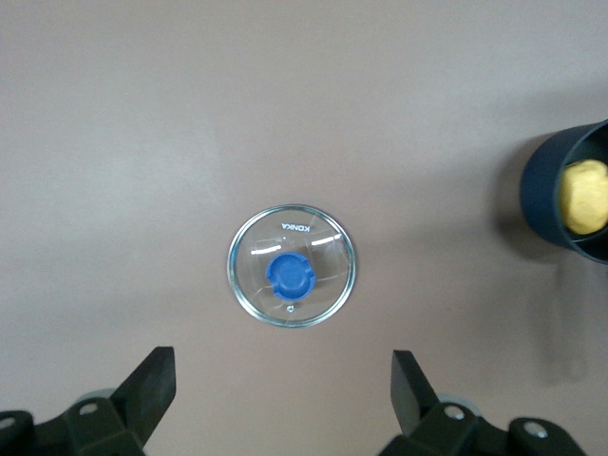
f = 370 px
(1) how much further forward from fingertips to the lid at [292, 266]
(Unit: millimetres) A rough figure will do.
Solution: 286 mm ahead.
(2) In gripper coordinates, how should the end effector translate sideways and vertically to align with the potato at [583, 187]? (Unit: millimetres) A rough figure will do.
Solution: It's 334 mm right and 91 mm up in the gripper's frame.
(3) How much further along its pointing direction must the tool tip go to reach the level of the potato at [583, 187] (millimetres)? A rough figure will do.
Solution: About 273 mm.
